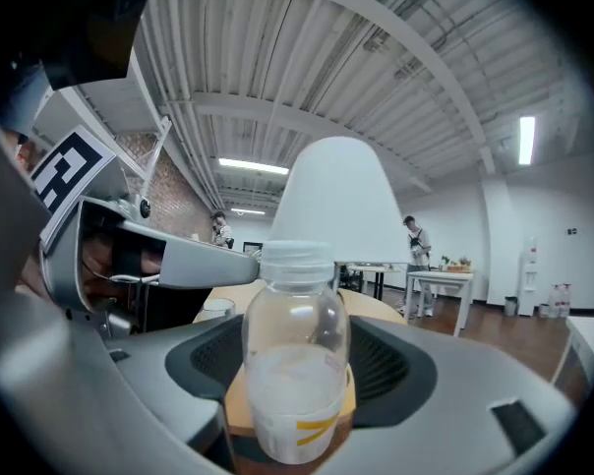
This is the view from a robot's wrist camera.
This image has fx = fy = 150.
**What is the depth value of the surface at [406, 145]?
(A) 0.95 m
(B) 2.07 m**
(B)

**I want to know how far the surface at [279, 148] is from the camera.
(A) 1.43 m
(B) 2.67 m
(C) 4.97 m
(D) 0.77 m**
(B)

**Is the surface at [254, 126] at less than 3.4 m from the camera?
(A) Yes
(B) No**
(A)

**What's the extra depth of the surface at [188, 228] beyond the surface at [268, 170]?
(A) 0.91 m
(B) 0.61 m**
(B)

